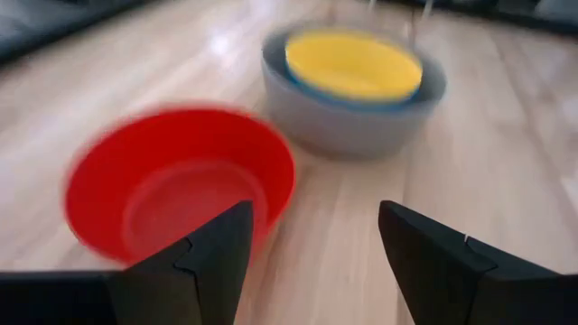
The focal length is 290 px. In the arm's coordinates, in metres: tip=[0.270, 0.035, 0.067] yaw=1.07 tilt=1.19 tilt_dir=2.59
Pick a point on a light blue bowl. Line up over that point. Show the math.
Light blue bowl: pixel (311, 88)
Going straight down, the gripper lands at: (292, 304)
Gap right in the picture ≈ 0.007 m
Gap up in the picture ≈ 0.139 m
Picture right, in the arm's axes = (cos(yaw), sin(yaw)) = (cos(1.07), sin(1.07)) = (0.480, 0.877)
Picture up, in the arm's axes = (-sin(yaw), cos(yaw)) = (-0.877, 0.480)
Move = gap right · picture right + gap up · picture up = 0.007 · (0.480, 0.877) + 0.139 · (-0.877, 0.480) = (-0.119, 0.073) m
Goal = tip + move = (0.270, 0.035) + (-0.119, 0.073) = (0.151, 0.108) m
Distance to move = √((-0.119)² + 0.073²) = 0.140 m
Lined up to begin with (within 0.02 m)? 0.140 ≥ 0.02, so no
